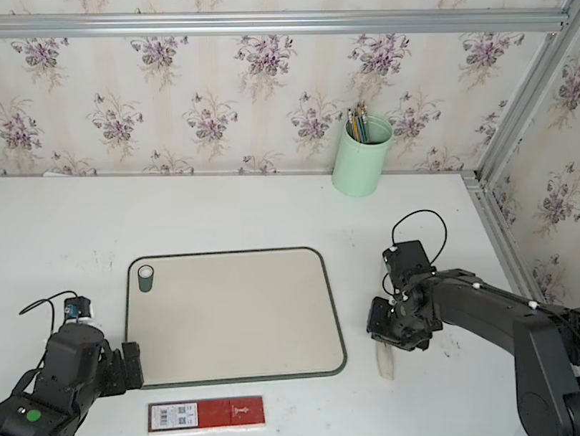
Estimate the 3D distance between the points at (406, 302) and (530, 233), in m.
0.572
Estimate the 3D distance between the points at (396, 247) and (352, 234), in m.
0.312
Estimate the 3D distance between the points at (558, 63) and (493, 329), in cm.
71.0
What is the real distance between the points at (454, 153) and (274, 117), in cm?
45.2
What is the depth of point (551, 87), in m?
1.055
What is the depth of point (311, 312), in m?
0.999
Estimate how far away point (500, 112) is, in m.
1.153
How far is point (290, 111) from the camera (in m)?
1.160
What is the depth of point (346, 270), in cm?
105.6
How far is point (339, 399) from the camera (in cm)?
89.9
